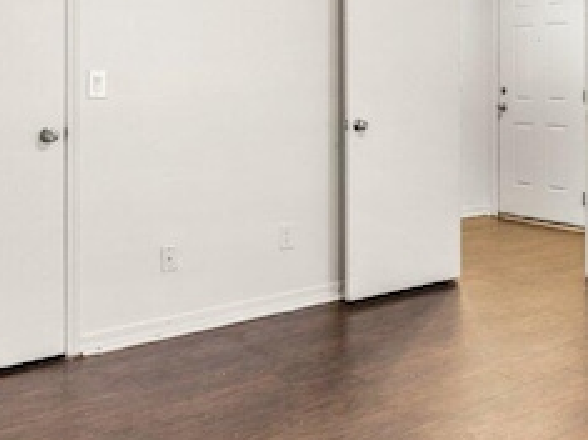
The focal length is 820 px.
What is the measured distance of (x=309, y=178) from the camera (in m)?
4.36

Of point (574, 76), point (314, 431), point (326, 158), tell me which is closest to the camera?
point (314, 431)

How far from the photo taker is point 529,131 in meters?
6.74

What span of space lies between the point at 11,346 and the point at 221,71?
1534 mm

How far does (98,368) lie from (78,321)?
10.2 inches

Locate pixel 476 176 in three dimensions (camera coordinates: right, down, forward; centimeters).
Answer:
(164, -39, 712)

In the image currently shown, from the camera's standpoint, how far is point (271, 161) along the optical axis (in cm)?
422

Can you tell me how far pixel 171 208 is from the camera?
392 cm

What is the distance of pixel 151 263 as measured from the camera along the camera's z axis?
3886 millimetres

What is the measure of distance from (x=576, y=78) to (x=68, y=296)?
4386 mm

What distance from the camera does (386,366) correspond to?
3.42 meters

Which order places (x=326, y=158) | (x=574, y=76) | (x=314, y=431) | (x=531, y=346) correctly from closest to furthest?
(x=314, y=431) < (x=531, y=346) < (x=326, y=158) < (x=574, y=76)

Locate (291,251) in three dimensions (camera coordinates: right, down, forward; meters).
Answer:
(0.00, 0.16, 4.34)

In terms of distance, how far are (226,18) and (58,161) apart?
106 cm

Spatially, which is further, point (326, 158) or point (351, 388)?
point (326, 158)

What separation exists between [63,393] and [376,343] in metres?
1.32

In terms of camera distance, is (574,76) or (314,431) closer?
(314,431)

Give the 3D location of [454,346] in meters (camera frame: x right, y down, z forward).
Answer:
(0.73, 0.56, 3.63)

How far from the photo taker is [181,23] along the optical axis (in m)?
3.86

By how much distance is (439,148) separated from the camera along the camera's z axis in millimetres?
4637

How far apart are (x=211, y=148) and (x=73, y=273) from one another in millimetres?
857

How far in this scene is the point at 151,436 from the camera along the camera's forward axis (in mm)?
2857
